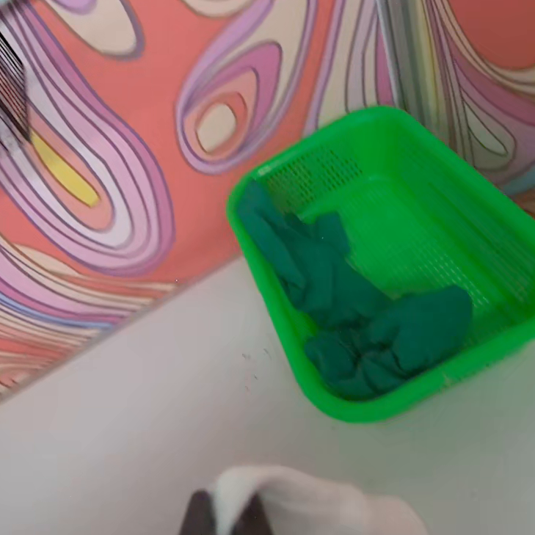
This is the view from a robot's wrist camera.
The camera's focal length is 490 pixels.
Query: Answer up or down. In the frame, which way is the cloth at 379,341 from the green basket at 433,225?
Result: down
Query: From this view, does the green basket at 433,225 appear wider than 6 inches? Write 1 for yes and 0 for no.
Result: 1
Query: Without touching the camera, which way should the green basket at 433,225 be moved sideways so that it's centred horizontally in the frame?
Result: left
